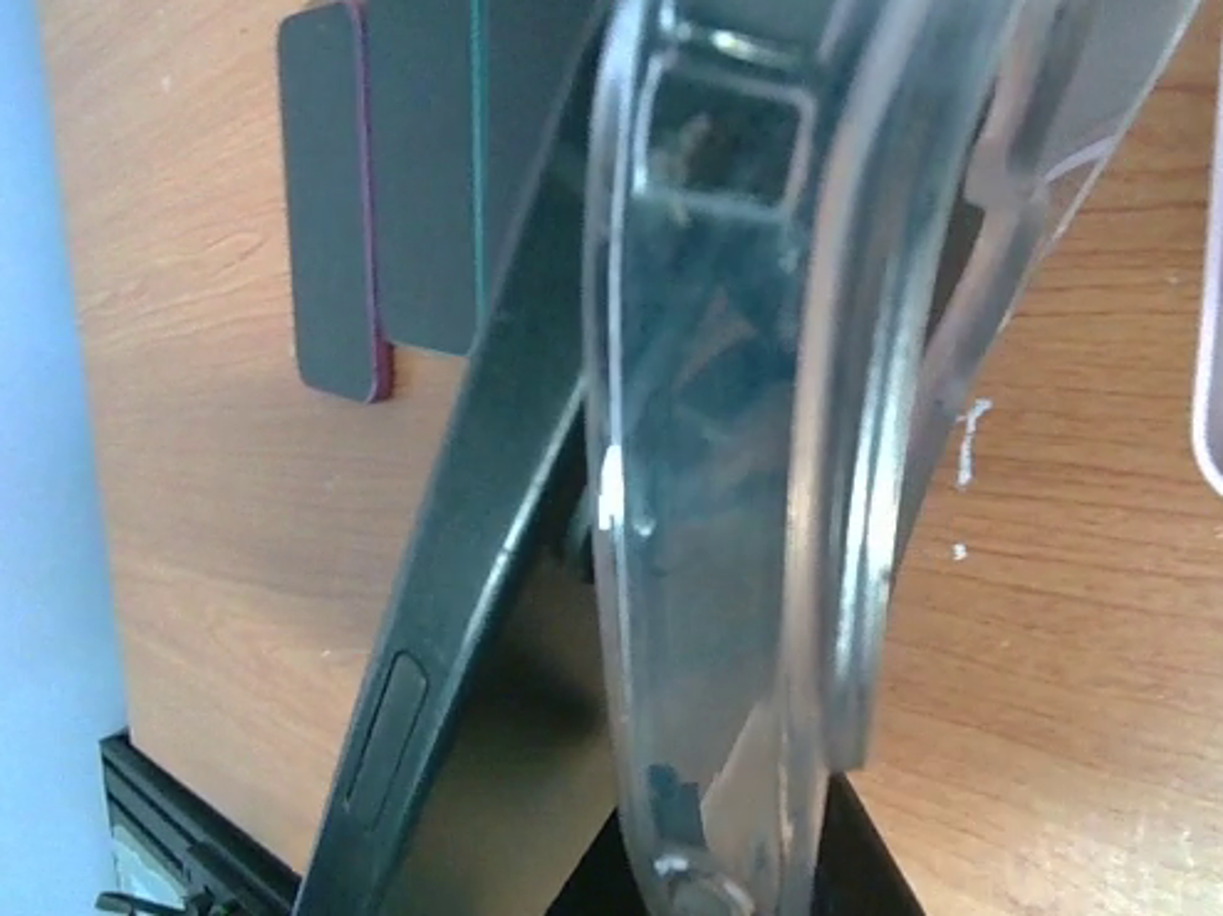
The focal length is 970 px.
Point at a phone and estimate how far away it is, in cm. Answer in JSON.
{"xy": [340, 345], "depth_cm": 38.5}
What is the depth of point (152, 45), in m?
0.502
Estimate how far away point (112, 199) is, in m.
0.578
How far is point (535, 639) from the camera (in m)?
0.080
